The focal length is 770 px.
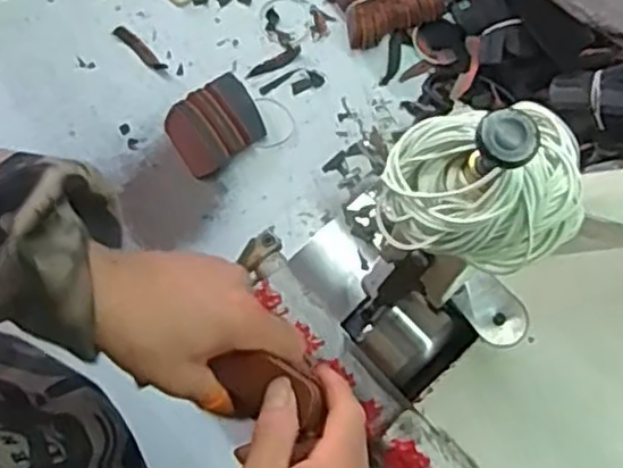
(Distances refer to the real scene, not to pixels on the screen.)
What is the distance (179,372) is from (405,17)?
430 millimetres

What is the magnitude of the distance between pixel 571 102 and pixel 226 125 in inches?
11.29

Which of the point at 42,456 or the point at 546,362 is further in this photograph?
the point at 546,362

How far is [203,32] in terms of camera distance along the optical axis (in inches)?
27.91

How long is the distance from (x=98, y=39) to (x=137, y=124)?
9.6 cm

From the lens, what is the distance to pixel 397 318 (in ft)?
1.616

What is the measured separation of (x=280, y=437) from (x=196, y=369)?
56 millimetres

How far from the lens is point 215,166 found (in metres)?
0.666

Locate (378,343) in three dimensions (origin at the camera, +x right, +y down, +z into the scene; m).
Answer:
(0.042, 0.068, 0.488)

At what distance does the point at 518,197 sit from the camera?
0.307 metres

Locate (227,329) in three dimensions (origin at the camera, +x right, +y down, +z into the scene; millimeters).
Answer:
(-43, 49, 398)

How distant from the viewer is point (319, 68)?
70.2 centimetres

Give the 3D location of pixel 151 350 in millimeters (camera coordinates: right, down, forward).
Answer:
(-80, 58, 385)

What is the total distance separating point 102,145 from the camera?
2.205 ft

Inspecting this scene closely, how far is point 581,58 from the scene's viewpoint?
0.650 metres

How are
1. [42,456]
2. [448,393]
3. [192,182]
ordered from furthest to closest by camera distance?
1. [192,182]
2. [448,393]
3. [42,456]

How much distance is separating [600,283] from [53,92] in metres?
0.481

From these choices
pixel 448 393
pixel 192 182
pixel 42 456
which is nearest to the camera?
pixel 42 456

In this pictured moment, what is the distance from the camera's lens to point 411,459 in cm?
46.8

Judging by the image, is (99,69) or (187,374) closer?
(187,374)

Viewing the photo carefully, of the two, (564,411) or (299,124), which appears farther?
(299,124)

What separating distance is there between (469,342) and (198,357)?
0.180 metres

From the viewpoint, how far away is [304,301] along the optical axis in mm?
495
